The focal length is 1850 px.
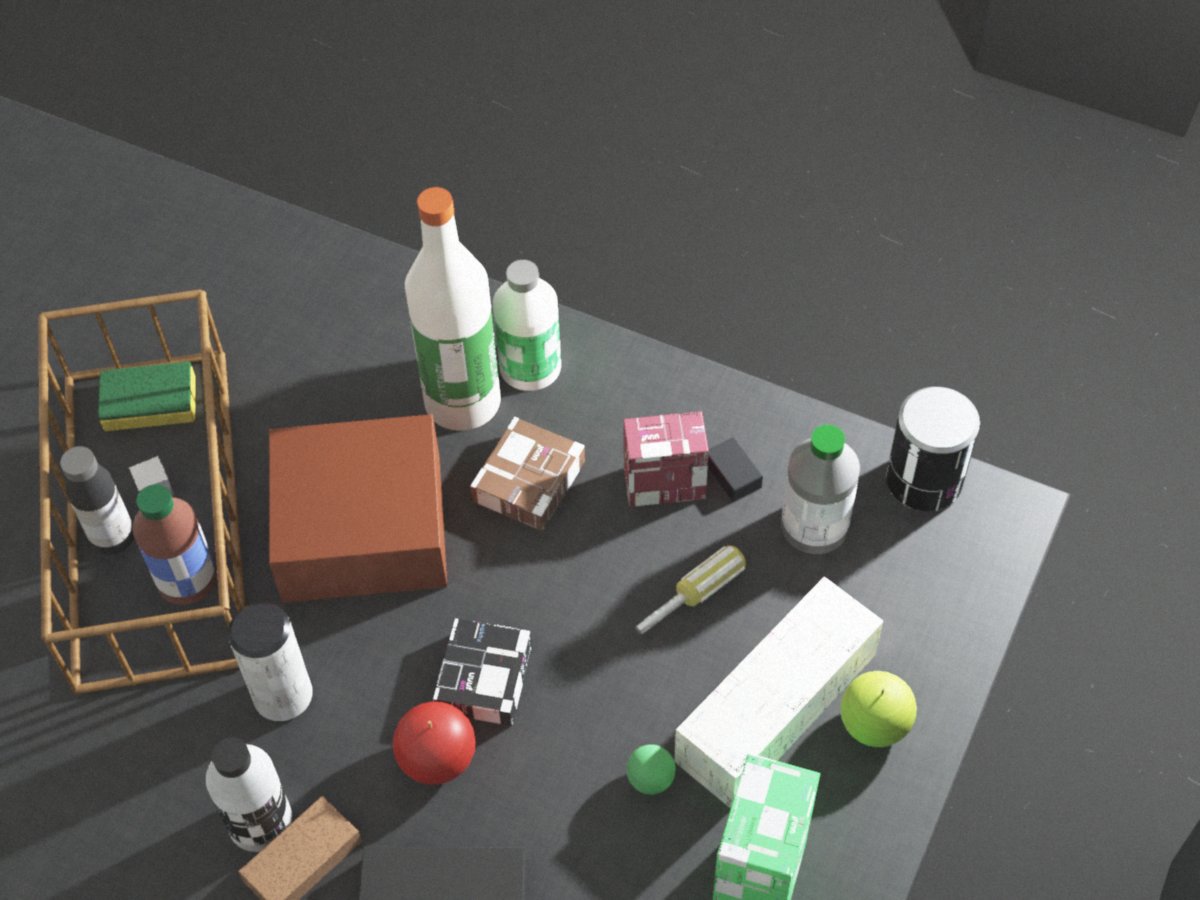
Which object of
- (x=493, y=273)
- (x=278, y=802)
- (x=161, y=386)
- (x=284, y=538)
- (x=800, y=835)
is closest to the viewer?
(x=800, y=835)

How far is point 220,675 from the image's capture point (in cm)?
169.0

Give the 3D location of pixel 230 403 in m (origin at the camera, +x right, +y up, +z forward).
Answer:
(-0.371, 0.047, 1.856)

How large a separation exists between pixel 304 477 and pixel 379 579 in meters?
0.118

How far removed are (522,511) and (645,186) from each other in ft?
4.187

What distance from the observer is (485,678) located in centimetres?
165.4

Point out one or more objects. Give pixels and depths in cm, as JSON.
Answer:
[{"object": "box", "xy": [355, 508], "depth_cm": 169.8}]

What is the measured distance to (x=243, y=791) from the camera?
1507 millimetres

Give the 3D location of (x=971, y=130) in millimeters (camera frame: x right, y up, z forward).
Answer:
(600, 516, 2984)

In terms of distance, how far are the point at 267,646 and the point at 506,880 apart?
28.1 cm

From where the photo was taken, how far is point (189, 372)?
1.847 metres

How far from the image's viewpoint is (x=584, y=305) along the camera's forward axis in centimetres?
280.1

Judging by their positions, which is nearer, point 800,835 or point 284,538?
point 800,835

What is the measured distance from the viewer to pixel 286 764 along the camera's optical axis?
1640 mm

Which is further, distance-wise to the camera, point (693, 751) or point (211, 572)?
point (211, 572)

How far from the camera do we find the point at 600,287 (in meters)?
2.820

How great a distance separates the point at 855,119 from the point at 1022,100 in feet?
0.911

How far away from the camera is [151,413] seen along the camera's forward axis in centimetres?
182.2
